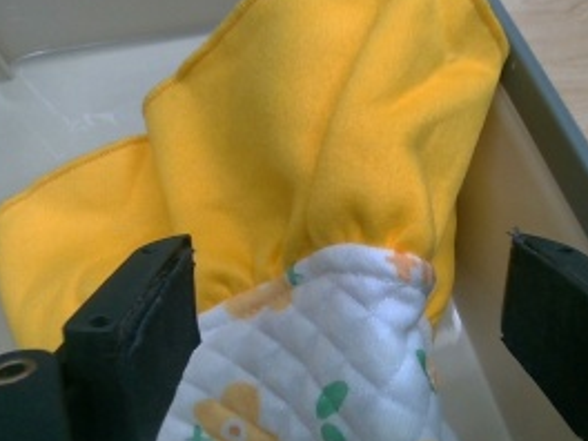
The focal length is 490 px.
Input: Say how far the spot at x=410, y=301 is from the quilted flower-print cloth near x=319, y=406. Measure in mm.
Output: ~32 millimetres
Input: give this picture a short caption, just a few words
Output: gripper over yellow and floral cloth
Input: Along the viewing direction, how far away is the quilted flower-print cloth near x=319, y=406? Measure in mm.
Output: ~107 millimetres
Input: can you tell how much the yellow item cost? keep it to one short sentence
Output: no, the photo doesn't show what it cost.
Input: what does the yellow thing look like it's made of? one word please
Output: fabric
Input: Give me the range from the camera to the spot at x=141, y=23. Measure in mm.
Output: ~239 millimetres
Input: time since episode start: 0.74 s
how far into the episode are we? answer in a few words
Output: 0.74 s in
